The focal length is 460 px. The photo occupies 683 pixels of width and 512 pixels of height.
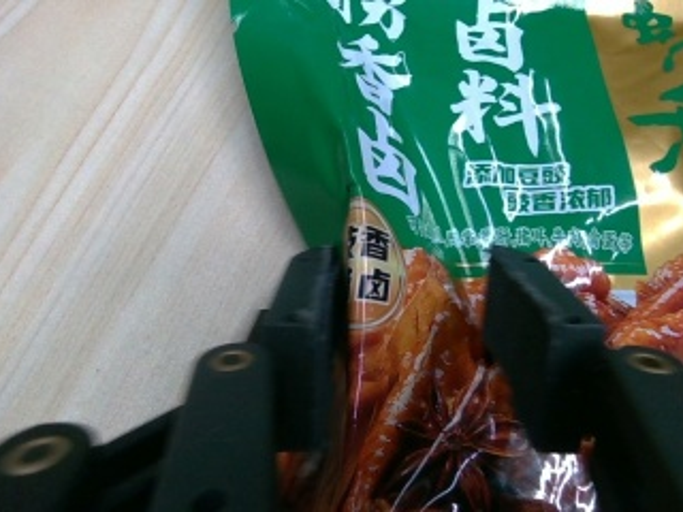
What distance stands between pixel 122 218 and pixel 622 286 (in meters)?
0.119

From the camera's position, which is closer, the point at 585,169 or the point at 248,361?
the point at 248,361

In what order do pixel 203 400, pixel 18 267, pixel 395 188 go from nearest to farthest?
pixel 203 400 → pixel 395 188 → pixel 18 267

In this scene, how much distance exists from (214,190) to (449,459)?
0.284ft

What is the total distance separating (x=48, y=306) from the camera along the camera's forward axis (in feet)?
0.378

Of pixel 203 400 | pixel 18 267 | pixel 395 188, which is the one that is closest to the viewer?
pixel 203 400

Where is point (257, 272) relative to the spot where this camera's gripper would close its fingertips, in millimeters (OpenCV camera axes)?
(-38, -4, 4)

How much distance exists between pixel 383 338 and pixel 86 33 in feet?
0.424

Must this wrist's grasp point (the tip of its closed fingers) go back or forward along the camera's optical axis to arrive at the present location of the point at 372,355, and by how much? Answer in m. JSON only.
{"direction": "back", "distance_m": 0.030}

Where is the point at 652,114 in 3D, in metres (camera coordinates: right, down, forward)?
(0.079, -0.036, 0.113)

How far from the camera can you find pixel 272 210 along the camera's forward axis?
122mm

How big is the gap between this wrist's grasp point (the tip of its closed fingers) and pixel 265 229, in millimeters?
40

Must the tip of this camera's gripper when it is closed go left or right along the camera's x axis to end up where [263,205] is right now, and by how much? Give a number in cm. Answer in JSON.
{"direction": "left", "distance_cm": 3.7}

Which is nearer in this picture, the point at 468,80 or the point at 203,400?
the point at 203,400

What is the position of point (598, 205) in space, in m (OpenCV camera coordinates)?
(0.057, -0.011, 0.099)

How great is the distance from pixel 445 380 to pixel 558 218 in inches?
1.77

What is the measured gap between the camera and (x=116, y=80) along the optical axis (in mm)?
136

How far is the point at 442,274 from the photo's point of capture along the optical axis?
0.093m

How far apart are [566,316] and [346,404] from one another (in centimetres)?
3.9

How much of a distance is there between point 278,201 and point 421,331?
0.185ft

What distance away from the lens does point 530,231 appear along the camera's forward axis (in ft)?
0.322

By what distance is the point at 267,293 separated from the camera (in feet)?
0.377

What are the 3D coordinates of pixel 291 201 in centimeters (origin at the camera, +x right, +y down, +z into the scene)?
(-1.3, -1.4, 12.0)

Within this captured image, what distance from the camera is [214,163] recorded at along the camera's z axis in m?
0.127

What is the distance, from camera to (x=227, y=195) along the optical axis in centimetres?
12.4

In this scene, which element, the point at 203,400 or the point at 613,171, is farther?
the point at 613,171

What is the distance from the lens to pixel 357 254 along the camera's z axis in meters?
0.089
